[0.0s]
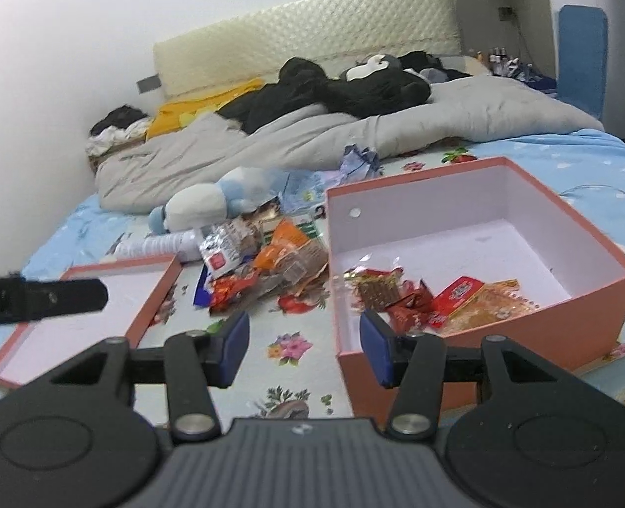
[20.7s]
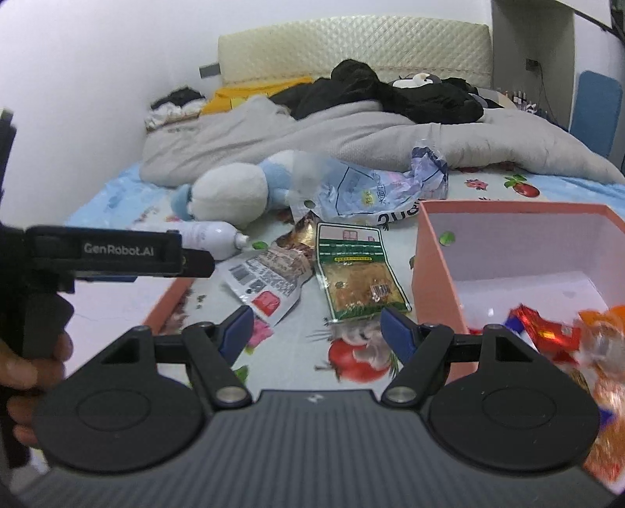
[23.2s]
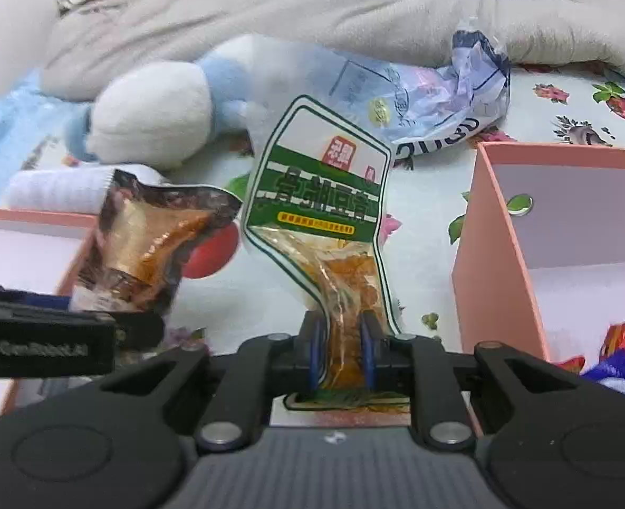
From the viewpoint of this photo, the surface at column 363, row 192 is one hundred sixty-four millimetres away.
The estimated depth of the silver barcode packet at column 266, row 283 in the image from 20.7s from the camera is three hundred sixty-six millimetres.
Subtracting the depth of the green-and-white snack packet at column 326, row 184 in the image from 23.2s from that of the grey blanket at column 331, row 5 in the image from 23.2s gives two hundred ninety-eight millimetres.
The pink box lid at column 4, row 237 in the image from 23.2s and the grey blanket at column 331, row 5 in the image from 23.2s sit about five hundred eighteen millimetres from each other.
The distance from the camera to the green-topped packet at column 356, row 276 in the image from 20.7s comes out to three hundred fifty-four millimetres.
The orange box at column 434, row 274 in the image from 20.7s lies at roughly two hundred thirty-six millimetres from the camera.
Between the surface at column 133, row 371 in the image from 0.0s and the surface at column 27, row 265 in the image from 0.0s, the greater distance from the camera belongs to the surface at column 27, row 265 in the image from 0.0s.
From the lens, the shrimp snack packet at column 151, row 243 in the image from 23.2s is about two hundred five millimetres away.
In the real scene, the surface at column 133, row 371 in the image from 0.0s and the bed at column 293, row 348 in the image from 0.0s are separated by three hundred eighty-eight millimetres, point to point.
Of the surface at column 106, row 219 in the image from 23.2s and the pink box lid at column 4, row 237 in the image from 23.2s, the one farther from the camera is the pink box lid at column 4, row 237 in the image from 23.2s.
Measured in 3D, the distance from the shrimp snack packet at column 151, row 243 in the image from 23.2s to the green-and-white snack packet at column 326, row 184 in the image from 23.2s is one hundred ten millimetres.
